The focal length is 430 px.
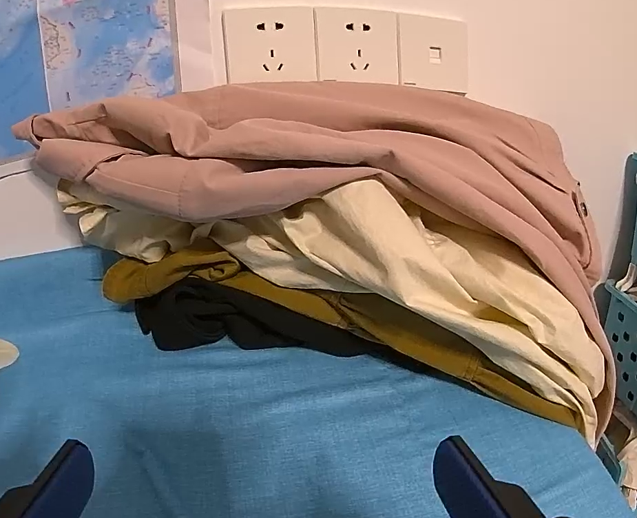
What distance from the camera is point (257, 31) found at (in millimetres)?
353

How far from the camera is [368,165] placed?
0.818 feet

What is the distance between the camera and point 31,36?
297 millimetres

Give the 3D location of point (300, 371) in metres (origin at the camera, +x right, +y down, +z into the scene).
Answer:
(-0.012, 0.080, 0.298)

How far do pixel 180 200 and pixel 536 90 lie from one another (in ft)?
1.423

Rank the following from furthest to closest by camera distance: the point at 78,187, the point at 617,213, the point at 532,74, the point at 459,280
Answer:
the point at 617,213
the point at 532,74
the point at 78,187
the point at 459,280

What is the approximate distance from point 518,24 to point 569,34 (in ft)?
0.283

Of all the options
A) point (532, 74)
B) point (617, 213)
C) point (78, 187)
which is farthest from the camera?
point (617, 213)

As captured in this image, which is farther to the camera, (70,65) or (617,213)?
(617,213)

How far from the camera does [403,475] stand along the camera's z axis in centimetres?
22.0

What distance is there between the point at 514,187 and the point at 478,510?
290mm

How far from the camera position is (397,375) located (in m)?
0.296

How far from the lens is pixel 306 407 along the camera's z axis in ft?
0.878

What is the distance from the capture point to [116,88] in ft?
1.133

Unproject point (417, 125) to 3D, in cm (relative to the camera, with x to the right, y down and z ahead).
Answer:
(7.8, -10.4, 31.2)

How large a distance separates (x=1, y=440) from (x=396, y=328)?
28.9cm

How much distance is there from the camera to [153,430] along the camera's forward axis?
0.790ft

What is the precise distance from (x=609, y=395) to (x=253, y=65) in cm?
41.5

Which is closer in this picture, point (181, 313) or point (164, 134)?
point (164, 134)

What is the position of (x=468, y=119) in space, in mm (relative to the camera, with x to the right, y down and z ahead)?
(141, -133, 367)

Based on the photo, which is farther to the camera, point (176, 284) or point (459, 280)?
point (176, 284)

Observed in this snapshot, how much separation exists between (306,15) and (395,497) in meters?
0.393

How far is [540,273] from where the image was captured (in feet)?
0.849
